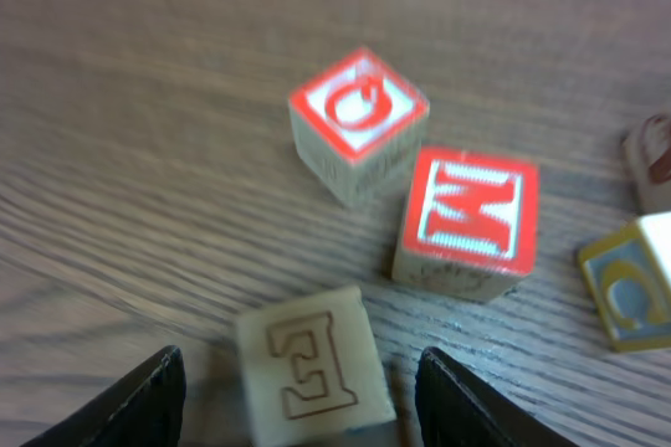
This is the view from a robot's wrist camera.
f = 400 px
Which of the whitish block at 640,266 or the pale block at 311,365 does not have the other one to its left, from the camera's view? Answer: the pale block
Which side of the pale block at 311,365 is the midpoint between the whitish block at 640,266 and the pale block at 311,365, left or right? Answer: right
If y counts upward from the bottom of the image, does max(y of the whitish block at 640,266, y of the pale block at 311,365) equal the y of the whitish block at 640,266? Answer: yes
